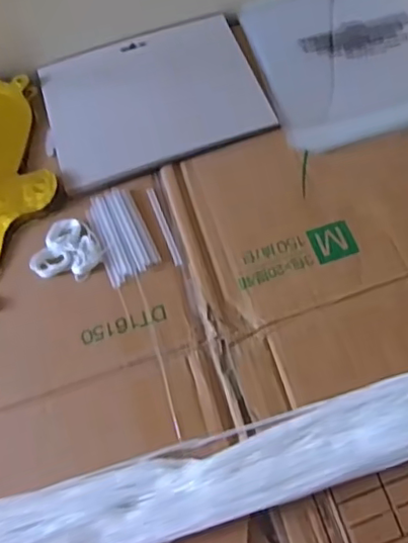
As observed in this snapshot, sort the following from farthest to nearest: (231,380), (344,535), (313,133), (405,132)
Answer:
1. (313,133)
2. (405,132)
3. (231,380)
4. (344,535)

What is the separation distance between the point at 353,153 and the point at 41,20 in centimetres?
38.4

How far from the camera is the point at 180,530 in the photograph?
0.384m

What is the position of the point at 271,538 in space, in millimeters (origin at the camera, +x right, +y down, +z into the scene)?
(44, 166, 388)

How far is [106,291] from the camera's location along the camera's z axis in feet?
1.592

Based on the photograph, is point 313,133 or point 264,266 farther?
point 313,133

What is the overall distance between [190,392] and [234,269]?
0.100 metres

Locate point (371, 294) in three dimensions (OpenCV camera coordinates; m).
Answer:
(0.125, 0.018, 0.444)

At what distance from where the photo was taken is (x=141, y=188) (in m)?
0.530

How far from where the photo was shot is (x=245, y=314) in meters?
0.455

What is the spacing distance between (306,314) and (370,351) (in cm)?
5.3

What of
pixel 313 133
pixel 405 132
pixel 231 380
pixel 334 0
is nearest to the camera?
pixel 231 380

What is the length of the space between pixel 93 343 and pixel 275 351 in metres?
0.135

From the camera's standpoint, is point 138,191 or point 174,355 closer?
point 174,355

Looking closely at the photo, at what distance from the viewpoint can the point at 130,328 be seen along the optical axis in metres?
0.469

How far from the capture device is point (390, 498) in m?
0.386

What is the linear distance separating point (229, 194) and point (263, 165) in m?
0.041

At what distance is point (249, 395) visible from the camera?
1.403 feet

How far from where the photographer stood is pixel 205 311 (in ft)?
1.523

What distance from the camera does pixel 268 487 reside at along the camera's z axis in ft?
1.265

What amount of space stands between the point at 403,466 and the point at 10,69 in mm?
563

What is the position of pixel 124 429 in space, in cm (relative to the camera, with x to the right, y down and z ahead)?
(-5.2, 10.6, 43.1)

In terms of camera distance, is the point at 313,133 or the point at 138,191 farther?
the point at 313,133
